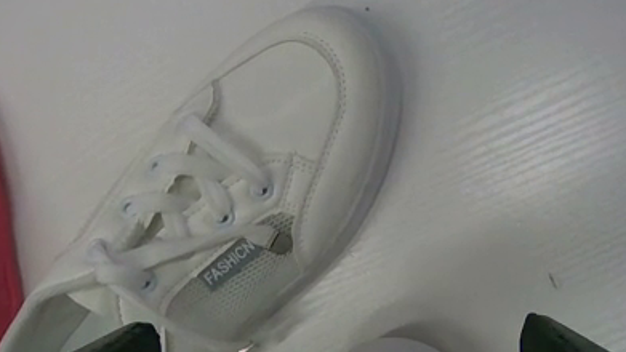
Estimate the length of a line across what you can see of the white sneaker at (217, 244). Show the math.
Actual size ≈ 8.6 cm
Edge pixels: (132, 166), (282, 304)
Size in pixels = √((282 − 132)² + (304 − 166)²) = 204 px
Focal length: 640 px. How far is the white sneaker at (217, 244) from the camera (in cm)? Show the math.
Depth = focal length × actual size / size in pixels = 640 × 8.6 / 204 = 27.0 cm
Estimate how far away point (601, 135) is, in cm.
27.0
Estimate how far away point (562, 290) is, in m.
0.277
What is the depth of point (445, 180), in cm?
28.5
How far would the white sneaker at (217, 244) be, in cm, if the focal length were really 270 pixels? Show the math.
Depth = focal length × actual size / size in pixels = 270 × 8.6 / 204 = 11.4 cm
